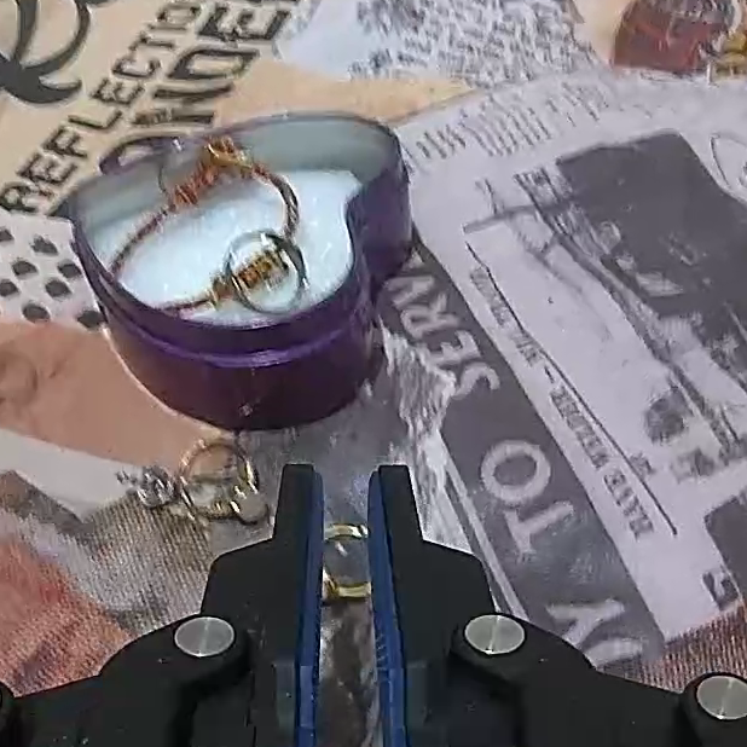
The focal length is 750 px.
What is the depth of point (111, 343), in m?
0.214
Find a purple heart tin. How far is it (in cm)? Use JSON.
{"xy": [259, 341], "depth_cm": 16.7}
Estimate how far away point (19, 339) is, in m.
0.217
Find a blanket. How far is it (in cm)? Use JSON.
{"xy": [717, 259], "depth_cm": 21.1}
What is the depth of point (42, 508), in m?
0.174
